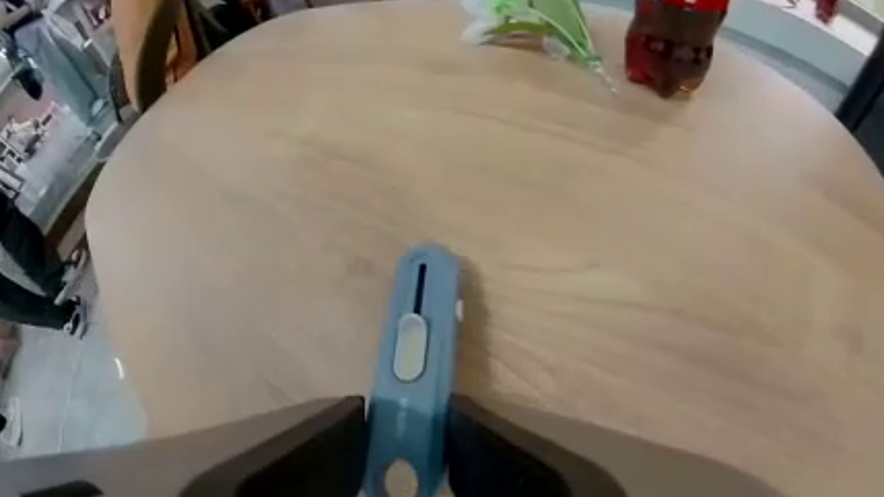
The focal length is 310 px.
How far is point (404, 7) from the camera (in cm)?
33.4
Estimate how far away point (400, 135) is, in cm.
20.6
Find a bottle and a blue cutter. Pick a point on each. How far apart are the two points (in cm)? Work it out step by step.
Bottle: pixel (668, 38), depth ≈ 13.2 cm
Blue cutter: pixel (417, 349), depth ≈ 11.3 cm
Gap across the image ≈ 22.2 cm
Depth gap = 13.2 − 11.3 = 1.9 cm
Total distance = √(gap across the image² + depth gap²) = √(22.2² + 1.9²) = 22.3 cm
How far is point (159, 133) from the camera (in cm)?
36.8
